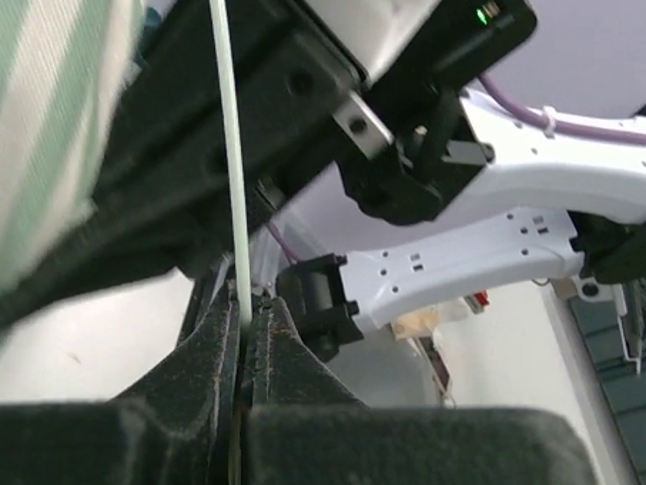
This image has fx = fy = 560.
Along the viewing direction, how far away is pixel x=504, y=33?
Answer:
Roughly 23.5 cm.
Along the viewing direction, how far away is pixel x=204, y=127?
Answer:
Roughly 16.4 cm.
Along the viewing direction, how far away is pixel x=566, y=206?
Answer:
Roughly 37.9 cm.
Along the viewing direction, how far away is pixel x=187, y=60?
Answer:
Roughly 16.2 cm.
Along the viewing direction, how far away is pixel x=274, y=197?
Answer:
Roughly 19.6 cm.
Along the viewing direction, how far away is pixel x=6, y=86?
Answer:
Roughly 12.6 cm.
